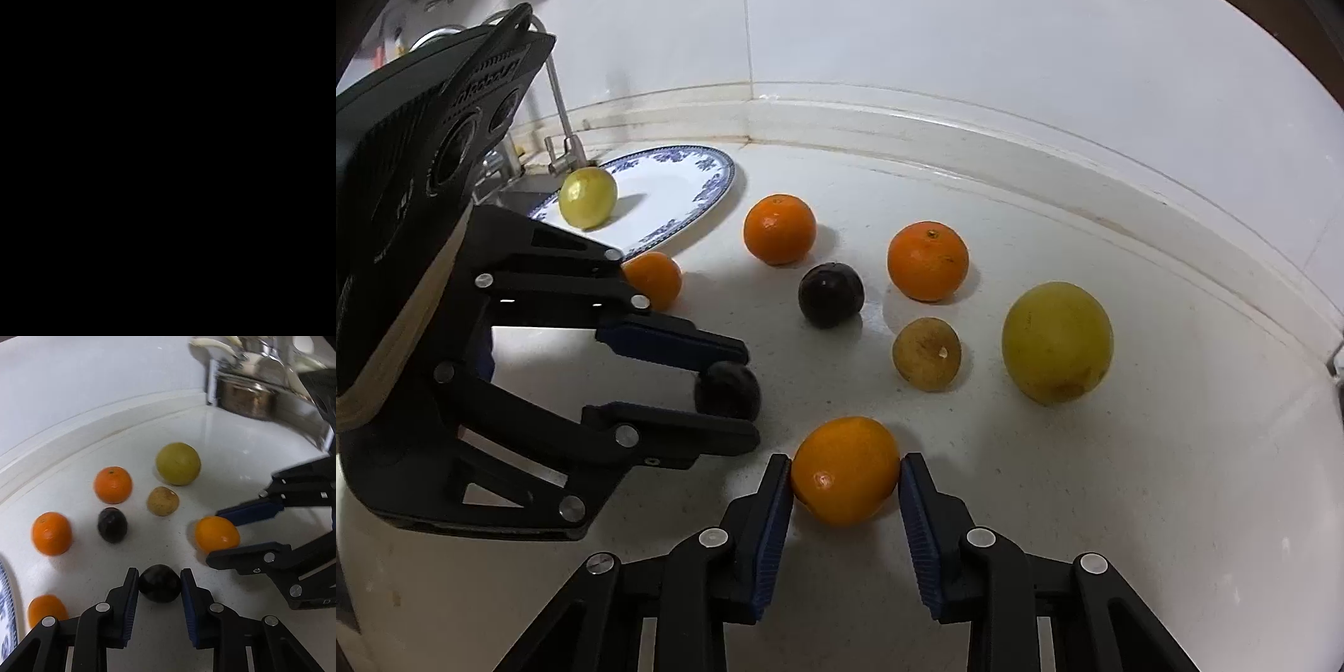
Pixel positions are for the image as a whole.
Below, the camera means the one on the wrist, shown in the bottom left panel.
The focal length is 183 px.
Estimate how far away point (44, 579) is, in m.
0.136
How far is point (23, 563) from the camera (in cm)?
14.6
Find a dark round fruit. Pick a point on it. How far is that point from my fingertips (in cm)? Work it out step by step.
Where the fingertips would meet: at (158, 574), depth: about 13.1 cm
Dark round fruit: at (160, 583), depth: about 10.8 cm
Ahead = object depth - fingertip depth = 10.8 - 13.1 = -2.3 cm
Right of the fingertips: about 0.1 cm
Down from the fingertips: about 0.0 cm
Total distance = sqrt(ahead^2 + right^2 + down^2) = sqrt((-2.3)^2 + 0.1^2 + 0.0^2) = 2.3 cm
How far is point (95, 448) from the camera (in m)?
0.289
